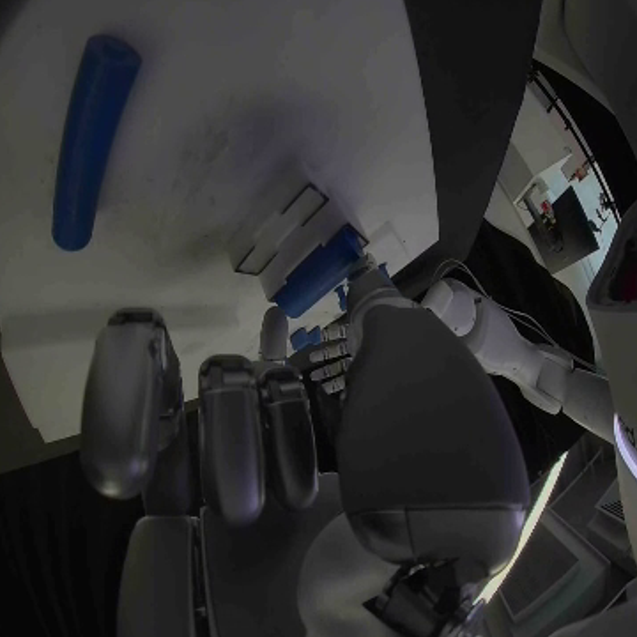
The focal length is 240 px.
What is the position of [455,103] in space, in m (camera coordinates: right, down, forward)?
(0.081, -0.105, 0.107)

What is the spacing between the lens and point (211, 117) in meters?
0.064

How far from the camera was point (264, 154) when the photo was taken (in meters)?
0.088

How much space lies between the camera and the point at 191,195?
0.084 metres

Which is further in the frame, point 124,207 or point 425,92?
point 425,92

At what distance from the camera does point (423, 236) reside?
26.7cm

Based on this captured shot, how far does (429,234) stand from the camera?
27.2 centimetres

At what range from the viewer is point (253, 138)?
0.261 feet

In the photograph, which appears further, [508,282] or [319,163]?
[508,282]

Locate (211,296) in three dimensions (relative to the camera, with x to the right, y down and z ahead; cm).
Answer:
(-7.1, -1.2, 14.9)

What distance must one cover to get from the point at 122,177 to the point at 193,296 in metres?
0.083

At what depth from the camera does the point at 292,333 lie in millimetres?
296

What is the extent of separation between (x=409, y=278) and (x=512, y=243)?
1.178 meters

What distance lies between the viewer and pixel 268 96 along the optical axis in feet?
0.225

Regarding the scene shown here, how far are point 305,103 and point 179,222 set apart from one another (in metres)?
0.065

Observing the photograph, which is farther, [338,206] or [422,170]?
[422,170]

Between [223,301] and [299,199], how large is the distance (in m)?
0.090

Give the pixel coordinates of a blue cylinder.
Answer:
(92, 137)
